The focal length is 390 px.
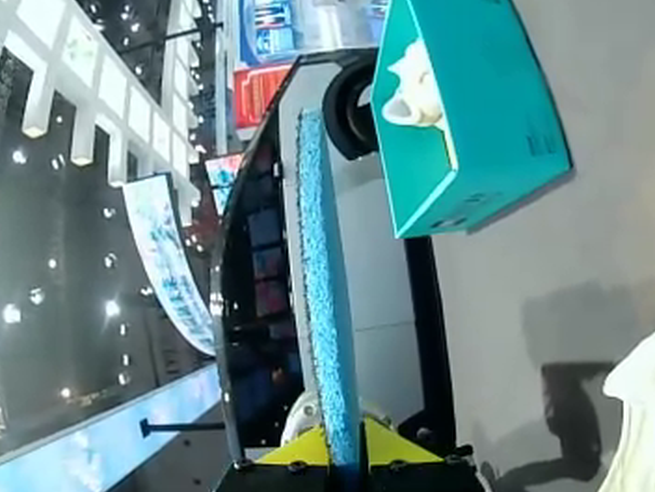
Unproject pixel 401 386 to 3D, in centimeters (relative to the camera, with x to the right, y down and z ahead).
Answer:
(49.4, 94.7, 252.4)

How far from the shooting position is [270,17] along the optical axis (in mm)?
6484

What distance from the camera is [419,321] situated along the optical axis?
103.17 inches

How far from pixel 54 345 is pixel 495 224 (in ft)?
20.803

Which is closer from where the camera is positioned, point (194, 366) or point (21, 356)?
point (21, 356)

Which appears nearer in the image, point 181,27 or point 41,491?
point 41,491

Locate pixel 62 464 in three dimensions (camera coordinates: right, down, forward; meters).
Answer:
(-4.030, 3.107, 4.220)

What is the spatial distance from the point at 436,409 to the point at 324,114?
2.238 metres

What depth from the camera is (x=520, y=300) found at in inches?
20.92

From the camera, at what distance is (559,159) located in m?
0.361

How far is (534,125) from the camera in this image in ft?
1.200

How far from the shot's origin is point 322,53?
2992mm

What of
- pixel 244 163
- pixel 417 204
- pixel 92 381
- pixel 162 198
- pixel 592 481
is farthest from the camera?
pixel 162 198

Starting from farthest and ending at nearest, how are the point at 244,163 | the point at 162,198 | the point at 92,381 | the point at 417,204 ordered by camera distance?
the point at 162,198 → the point at 92,381 → the point at 244,163 → the point at 417,204

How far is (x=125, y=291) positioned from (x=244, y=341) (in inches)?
185.91

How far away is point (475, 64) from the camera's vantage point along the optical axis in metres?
0.376

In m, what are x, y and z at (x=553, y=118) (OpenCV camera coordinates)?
(0.245, -0.146, 0.368)

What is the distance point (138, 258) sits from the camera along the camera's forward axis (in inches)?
264.38

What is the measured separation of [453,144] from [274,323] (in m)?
2.574

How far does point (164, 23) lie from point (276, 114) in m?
6.360

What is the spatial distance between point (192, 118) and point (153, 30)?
88.48 inches

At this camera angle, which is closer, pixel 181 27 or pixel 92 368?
pixel 92 368

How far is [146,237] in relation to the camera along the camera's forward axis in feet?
21.424
